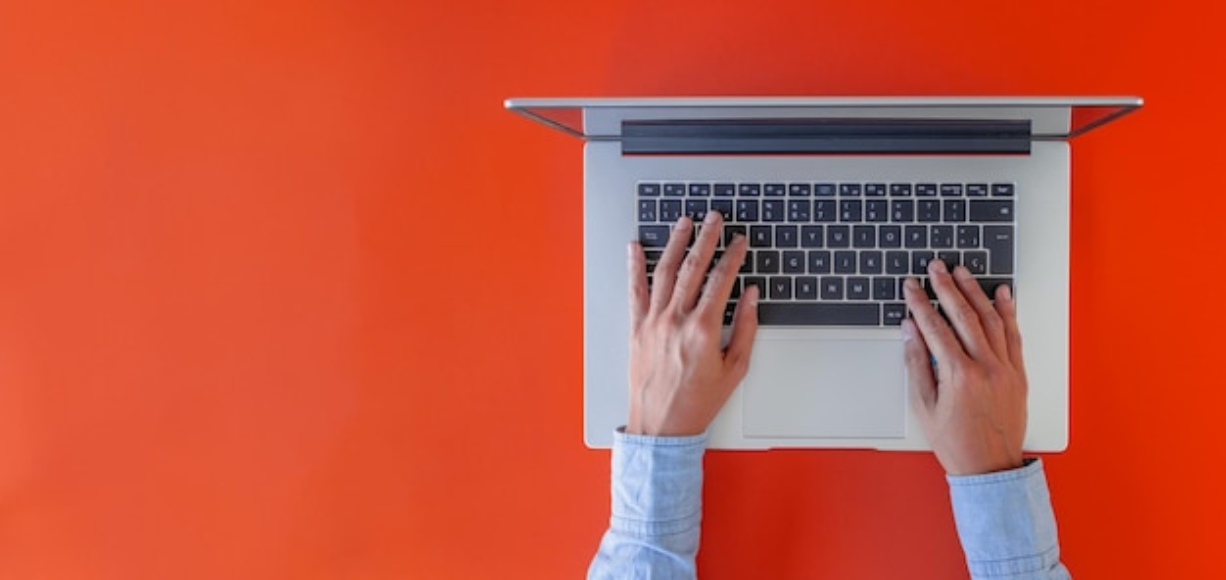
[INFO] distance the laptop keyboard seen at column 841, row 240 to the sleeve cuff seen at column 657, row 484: 21.5 centimeters
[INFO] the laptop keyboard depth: 59.2 centimeters
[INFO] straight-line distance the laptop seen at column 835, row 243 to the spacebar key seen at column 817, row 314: 5.1 centimeters
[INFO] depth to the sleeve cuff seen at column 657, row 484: 59.8 centimeters
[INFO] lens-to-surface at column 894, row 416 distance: 60.4 centimeters
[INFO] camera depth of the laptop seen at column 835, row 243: 59.2 centimeters
